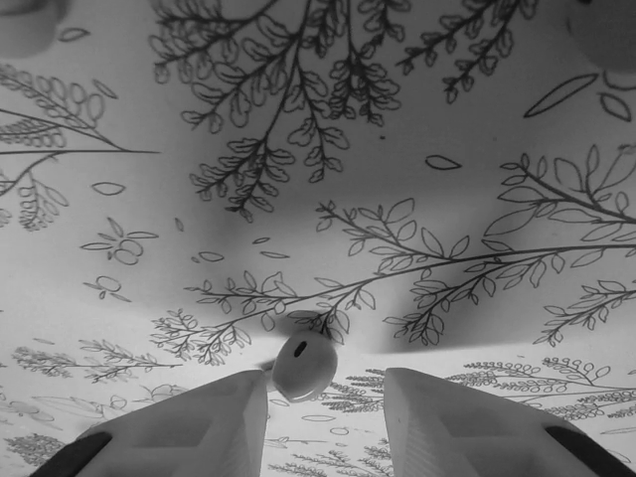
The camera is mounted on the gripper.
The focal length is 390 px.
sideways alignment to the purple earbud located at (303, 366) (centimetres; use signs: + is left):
+0.5
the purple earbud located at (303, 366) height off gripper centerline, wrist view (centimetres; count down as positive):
-0.8
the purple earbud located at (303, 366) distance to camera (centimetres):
8.8
